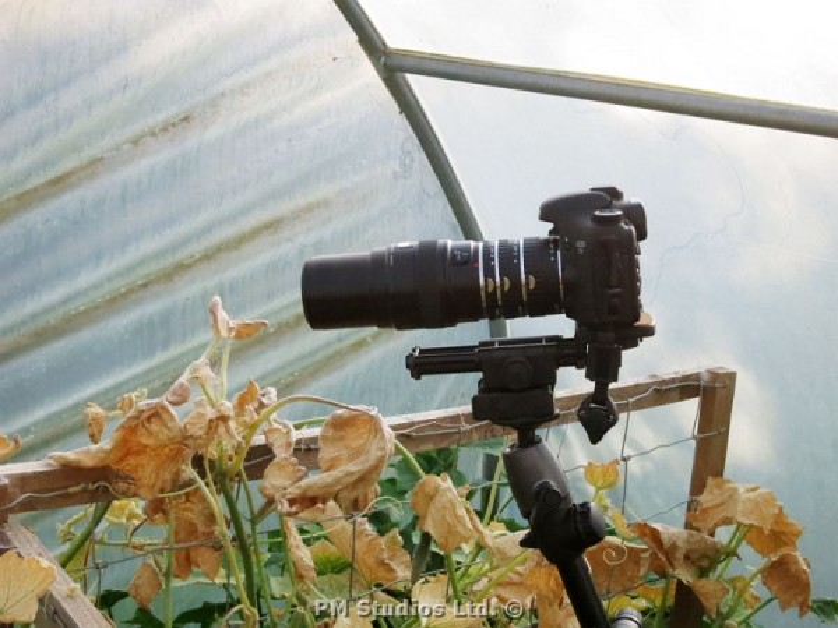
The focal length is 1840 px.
the camera depth estimate: 1.6 m.
sensor-to-point (409, 267) distance: 1.6 m.
the tripod head distance from lens: 1.6 m.
sensor-to-brown dried leaf at (140, 450) distance: 1.5 m.
distance from point (136, 433) to the tripod head at (537, 374): 0.4 m.
range the brown dried leaf at (140, 450) to the camera at (492, 274): 0.3 m.
